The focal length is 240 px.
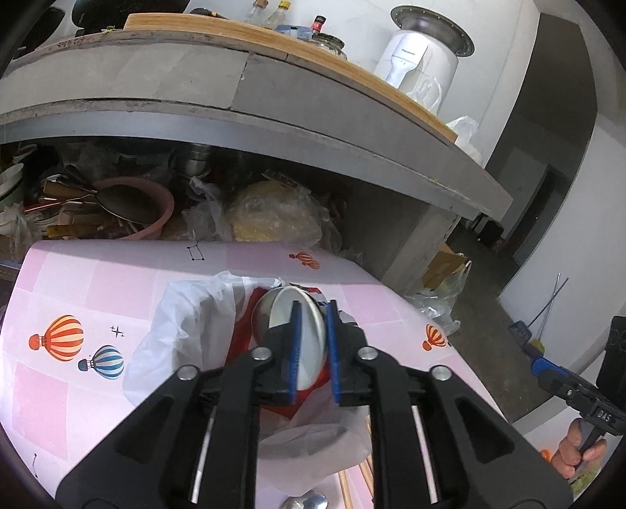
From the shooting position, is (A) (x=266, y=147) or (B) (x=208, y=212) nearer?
(A) (x=266, y=147)

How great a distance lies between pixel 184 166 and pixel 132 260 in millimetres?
421

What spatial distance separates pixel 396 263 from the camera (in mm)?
501

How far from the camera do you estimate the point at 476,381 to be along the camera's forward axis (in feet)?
1.113

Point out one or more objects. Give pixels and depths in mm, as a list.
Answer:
- white spoon bowl [312,333]: 107 mm
- white plastic bag [183,329]: 94 mm

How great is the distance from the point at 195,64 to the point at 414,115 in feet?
0.777

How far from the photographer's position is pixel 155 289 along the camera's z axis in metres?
0.261

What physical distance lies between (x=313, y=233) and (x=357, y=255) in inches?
6.46

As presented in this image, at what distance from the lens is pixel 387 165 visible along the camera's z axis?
0.887 feet

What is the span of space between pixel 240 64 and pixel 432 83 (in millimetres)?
395

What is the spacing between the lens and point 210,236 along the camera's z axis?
430mm

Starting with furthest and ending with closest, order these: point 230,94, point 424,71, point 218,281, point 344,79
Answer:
point 424,71 > point 344,79 > point 230,94 > point 218,281

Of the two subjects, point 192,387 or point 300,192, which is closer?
point 192,387

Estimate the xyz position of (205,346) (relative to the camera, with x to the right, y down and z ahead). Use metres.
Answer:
(-0.058, 0.051, 0.110)

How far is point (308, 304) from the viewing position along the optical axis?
117 mm

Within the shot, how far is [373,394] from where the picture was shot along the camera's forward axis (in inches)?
2.53

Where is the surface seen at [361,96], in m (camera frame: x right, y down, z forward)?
(0.048, -0.154, 0.205)

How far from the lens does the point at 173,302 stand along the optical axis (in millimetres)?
100
